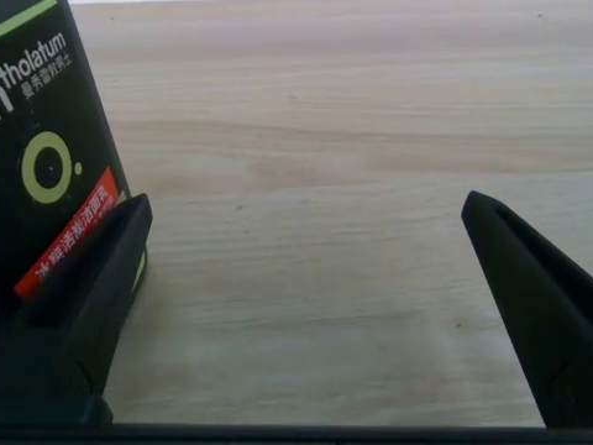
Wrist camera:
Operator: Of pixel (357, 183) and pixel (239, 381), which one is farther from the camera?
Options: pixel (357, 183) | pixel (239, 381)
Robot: pixel (357, 183)
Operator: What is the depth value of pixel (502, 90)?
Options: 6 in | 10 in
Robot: 10 in
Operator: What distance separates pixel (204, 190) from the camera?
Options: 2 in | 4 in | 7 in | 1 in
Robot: 7 in
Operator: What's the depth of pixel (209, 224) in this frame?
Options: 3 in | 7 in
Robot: 7 in
